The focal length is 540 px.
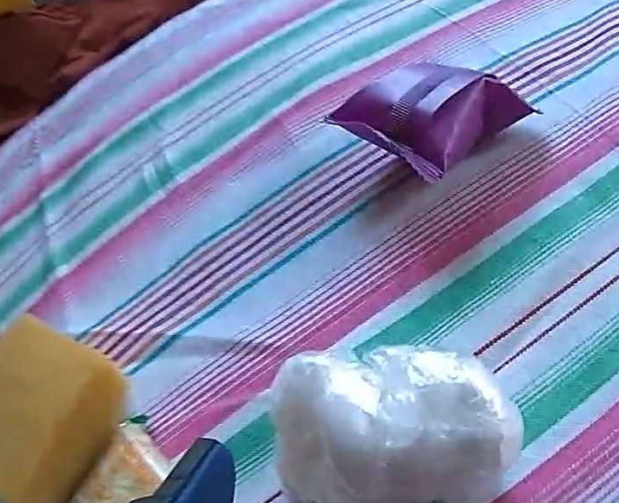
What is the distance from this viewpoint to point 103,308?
217 millimetres

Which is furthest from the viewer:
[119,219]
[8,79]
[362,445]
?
[8,79]

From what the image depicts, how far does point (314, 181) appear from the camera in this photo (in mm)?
213

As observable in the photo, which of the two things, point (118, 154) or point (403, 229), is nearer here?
point (403, 229)

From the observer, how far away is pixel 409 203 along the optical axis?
192 millimetres

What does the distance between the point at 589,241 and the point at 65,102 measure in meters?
0.330

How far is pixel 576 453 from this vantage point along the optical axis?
0.414 ft

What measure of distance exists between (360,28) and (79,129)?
0.175 meters

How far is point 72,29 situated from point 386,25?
13.08 inches

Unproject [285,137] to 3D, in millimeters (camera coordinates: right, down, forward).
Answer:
(-12, -49, 232)

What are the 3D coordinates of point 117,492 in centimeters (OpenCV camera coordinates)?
(-6.4, 7.2, 15.0)

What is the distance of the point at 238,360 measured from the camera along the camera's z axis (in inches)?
7.13

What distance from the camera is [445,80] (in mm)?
179

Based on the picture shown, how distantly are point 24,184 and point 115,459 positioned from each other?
20.6cm

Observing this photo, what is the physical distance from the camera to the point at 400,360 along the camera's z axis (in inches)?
4.76

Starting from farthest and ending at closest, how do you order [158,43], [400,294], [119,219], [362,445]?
1. [158,43]
2. [119,219]
3. [400,294]
4. [362,445]

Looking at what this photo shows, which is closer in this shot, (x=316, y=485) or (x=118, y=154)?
(x=316, y=485)

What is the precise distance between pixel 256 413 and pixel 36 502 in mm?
85

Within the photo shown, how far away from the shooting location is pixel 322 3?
0.289 m

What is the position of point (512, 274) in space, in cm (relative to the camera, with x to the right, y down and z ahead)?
(6.4, 0.7, 16.2)

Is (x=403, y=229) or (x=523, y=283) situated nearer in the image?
(x=523, y=283)

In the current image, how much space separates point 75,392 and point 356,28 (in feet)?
0.703

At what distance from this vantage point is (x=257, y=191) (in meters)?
0.220
